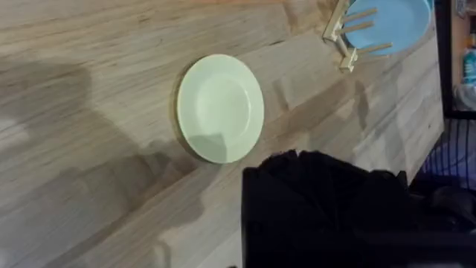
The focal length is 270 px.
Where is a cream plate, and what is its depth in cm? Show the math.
Location: (220, 106)
Opposite edges: (220, 54), (220, 162)
Size in pixels = 162 − 54 = 108 px
Actual size ≈ 11.4 cm
Distance from the camera = focal length × actual size ÷ size in pixels = 270 × 11.4 ÷ 108 = 28.5 cm
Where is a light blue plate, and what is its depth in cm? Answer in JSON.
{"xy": [402, 18], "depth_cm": 39.1}
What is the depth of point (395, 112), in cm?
62.3
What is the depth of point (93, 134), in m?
0.212
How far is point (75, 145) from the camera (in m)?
0.204
